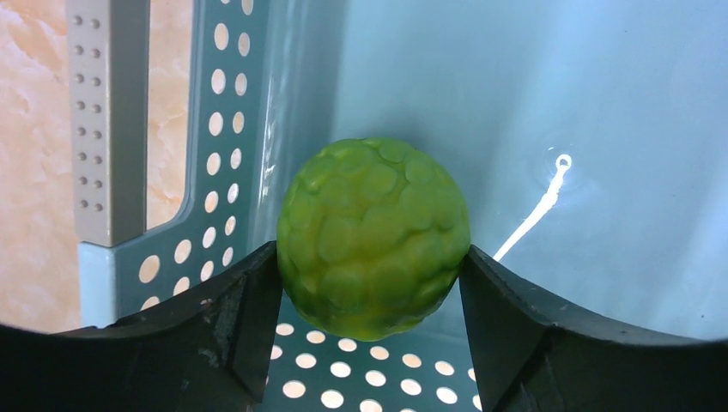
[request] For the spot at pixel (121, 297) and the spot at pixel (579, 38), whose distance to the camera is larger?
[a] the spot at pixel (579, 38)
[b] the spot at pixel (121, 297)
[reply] a
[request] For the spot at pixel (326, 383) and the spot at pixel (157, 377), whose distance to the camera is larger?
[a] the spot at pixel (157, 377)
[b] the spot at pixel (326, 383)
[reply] b
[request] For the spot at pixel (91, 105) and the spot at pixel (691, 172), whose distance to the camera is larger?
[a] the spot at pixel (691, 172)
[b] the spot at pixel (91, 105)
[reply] a
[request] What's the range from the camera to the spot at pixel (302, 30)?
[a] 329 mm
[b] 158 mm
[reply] b
